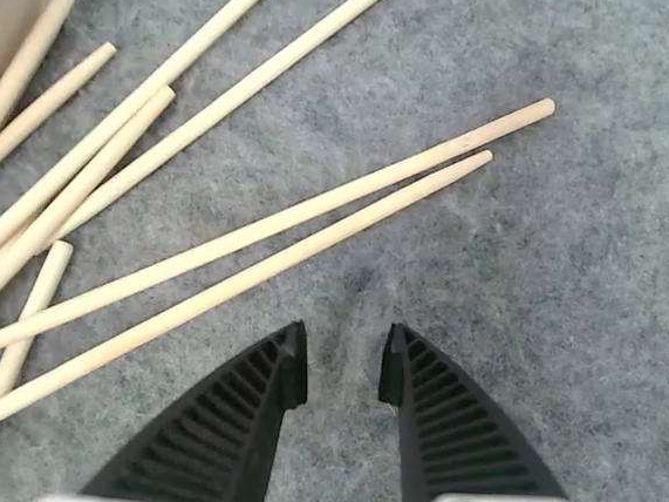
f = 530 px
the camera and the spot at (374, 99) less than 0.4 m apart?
Yep
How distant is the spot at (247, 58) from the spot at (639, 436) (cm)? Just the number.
17
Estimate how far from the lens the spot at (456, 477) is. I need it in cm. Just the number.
8
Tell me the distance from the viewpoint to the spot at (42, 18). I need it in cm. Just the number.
17
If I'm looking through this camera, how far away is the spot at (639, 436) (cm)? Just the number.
16
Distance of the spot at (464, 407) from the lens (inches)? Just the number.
4
